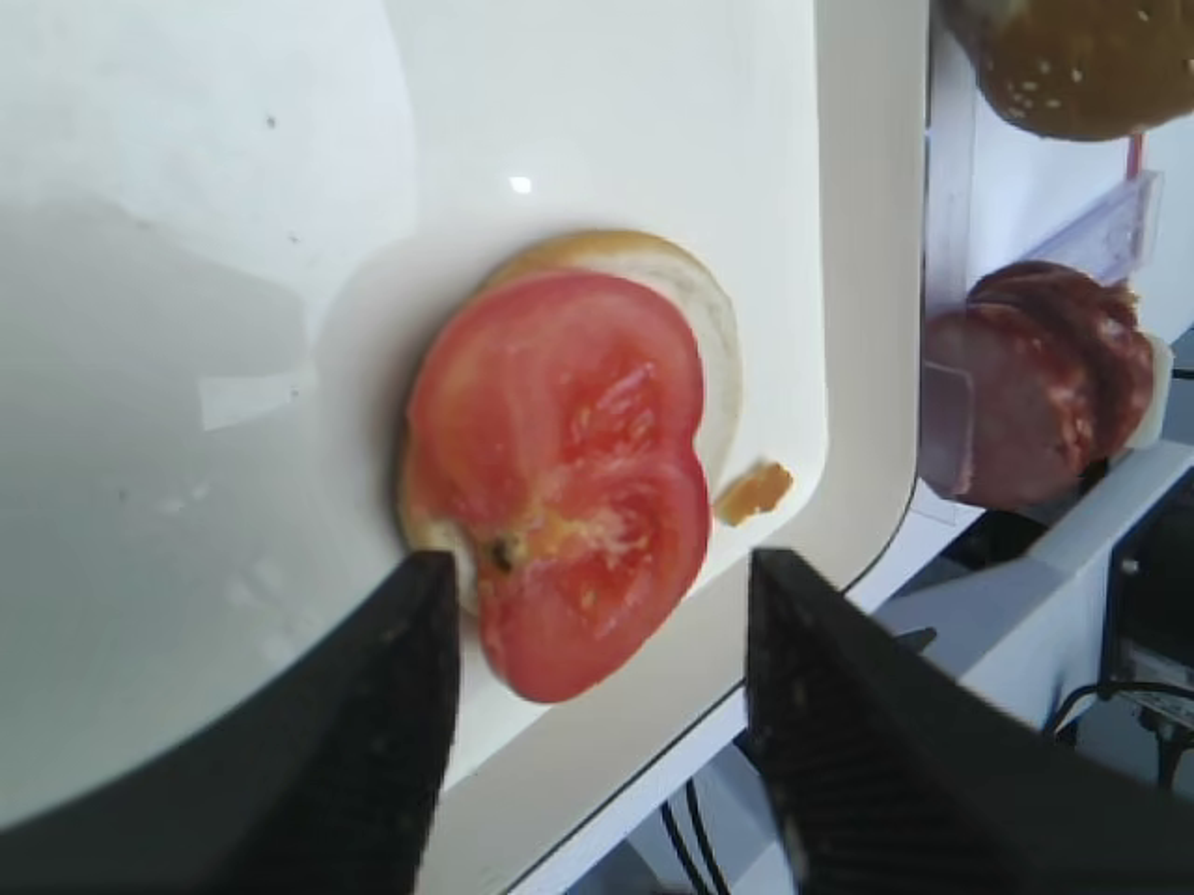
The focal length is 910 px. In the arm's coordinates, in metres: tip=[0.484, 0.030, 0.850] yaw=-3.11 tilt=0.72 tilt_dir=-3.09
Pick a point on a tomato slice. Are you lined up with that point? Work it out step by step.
Tomato slice: pixel (560, 478)
Going straight down, the gripper lands at: (389, 478)
Offset right in the image ≈ 0.023 m
Offset up in the image ≈ -0.001 m
Image right, in the arm's axes = (cos(yaw), sin(yaw)) = (cos(-3.11), sin(-3.11)) = (-1.000, -0.032)
Image up, in the arm's axes = (-sin(yaw), cos(yaw)) = (0.032, -1.000)
Move = offset right · image right + offset up · image up = 0.023 · (-1.000, -0.032) + (-0.001) · (0.032, -1.000) = (-0.023, 0.000) m
Target = tip + move = (0.484, 0.030) + (-0.023, 0.000) = (0.461, 0.030) m
Distance to move = √((-0.023)² + 0.000²) = 0.023 m
Lined up (within 0.02 m)? 0.023 ≥ 0.02, so no
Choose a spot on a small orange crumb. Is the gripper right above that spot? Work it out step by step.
Small orange crumb: pixel (754, 491)
Going straight down, the gripper lands at: (389, 478)
Offset right in the image ≈ 0.110 m
Offset up in the image ≈ -0.040 m
Image right, in the arm's axes = (cos(yaw), sin(yaw)) = (cos(-3.11), sin(-3.11)) = (-1.000, -0.032)
Image up, in the arm's axes = (-sin(yaw), cos(yaw)) = (0.032, -1.000)
Move = offset right · image right + offset up · image up = 0.110 · (-1.000, -0.032) + (-0.040) · (0.032, -1.000) = (-0.111, 0.036) m
Target = tip + move = (0.484, 0.030) + (-0.111, 0.036) = (0.373, 0.066) m
Distance to move = √((-0.111)² + 0.036²) = 0.117 m
Lined up (within 0.02 m)? 0.117 ≥ 0.02, so no
